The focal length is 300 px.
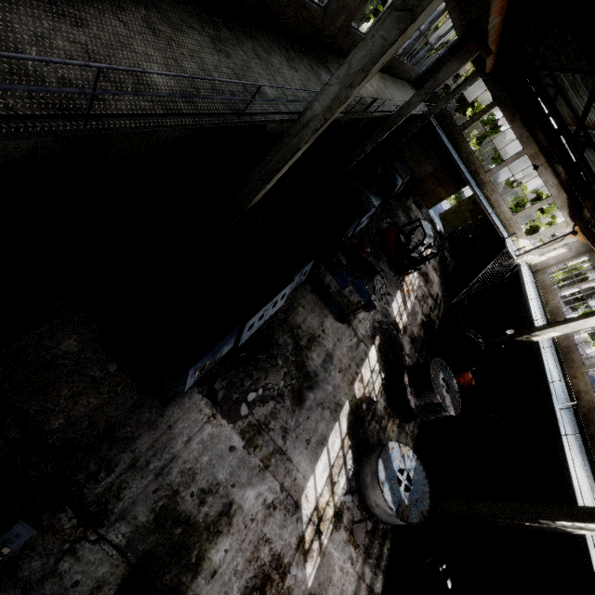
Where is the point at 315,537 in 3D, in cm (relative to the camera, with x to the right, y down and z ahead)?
(44, 588, 728)

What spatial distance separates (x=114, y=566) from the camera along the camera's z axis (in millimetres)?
4812

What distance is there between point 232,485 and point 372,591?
5.01m

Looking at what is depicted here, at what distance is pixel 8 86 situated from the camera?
2.29 metres

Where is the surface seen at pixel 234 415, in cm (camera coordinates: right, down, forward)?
(-151, 283, 716)

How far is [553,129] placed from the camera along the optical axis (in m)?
20.1

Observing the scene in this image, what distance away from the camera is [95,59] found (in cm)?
347

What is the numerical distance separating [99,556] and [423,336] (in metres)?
15.0

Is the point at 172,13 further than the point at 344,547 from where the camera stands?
No

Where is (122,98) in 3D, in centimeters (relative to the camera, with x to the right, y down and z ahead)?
(-207, -235, 351)

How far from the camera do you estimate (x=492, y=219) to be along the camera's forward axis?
22.6 m

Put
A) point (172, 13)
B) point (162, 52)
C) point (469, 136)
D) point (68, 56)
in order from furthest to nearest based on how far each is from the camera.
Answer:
point (469, 136) > point (172, 13) > point (162, 52) > point (68, 56)

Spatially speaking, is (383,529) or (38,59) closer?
(38,59)

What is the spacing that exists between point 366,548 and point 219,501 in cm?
477

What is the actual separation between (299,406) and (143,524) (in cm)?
440

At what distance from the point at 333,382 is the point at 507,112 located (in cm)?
2388

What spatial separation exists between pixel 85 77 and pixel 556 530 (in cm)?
1407

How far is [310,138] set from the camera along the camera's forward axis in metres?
6.55

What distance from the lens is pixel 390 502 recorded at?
26.2 ft

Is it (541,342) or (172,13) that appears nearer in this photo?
(172,13)

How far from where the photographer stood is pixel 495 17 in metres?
8.04

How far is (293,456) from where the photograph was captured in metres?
7.76

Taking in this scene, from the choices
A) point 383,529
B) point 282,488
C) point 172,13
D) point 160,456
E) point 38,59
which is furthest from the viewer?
point 383,529
